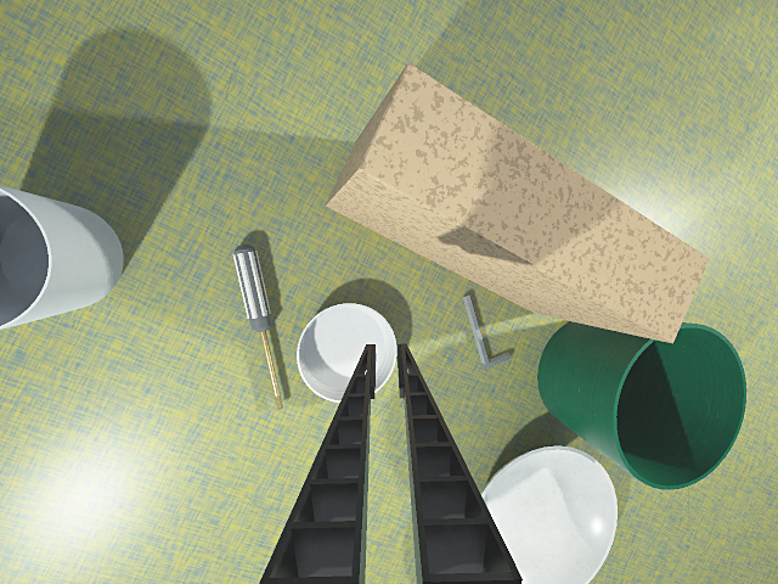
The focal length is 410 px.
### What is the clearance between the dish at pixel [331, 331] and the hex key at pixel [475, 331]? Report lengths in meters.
0.063

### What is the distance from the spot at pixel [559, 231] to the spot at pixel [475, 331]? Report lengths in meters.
0.135

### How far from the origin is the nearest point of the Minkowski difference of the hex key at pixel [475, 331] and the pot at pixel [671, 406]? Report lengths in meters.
0.029

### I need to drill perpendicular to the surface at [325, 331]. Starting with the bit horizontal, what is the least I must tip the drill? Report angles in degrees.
90

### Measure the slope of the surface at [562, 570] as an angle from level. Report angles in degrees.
45

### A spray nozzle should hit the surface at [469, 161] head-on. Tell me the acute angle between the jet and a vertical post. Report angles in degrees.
0

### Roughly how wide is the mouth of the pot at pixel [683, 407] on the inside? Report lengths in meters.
0.104

